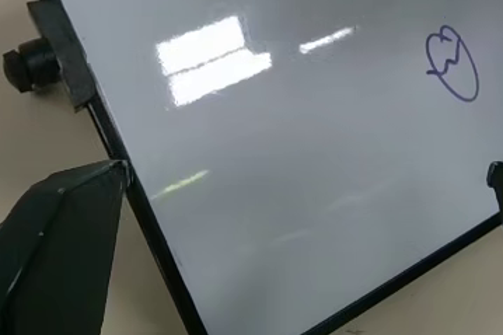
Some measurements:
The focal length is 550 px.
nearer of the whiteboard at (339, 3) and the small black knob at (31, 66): the small black knob
